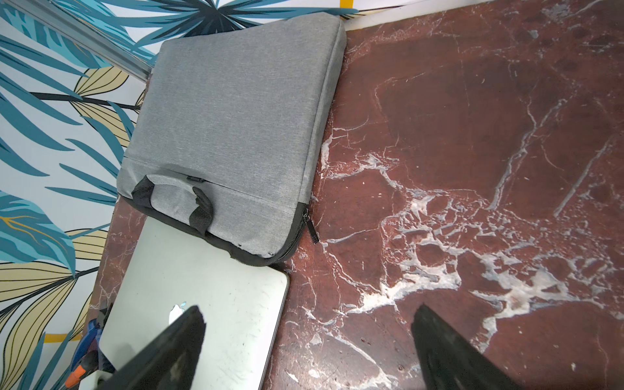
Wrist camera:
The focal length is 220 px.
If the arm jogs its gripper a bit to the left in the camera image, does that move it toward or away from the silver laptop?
toward
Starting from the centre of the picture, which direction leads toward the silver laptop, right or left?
left
